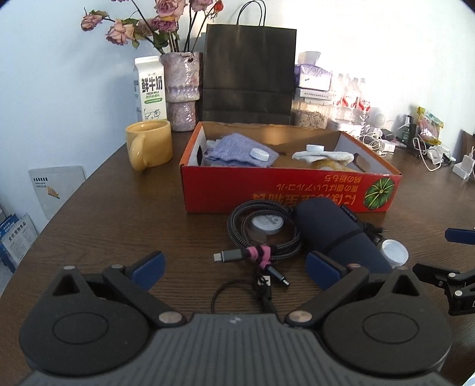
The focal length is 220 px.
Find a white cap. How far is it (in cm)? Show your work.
Pixel: (258, 153)
Opposite edges: (251, 151), (269, 157)
Size in the image = √((269 - 251)² + (157 - 151)²) = 19 px
Real size ≈ 2.9 cm
Distance = focal length · real size / size in the image = 220 · 2.9 / 19 = 33.6 cm
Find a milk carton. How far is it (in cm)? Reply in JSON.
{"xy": [149, 86], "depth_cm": 49.2}
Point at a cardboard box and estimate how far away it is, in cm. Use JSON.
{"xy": [367, 185], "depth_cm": 27.6}
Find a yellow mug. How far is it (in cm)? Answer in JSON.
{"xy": [149, 138], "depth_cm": 37.9}
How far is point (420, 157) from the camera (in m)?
0.599
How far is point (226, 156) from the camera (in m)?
0.319
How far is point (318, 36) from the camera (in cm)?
54.7
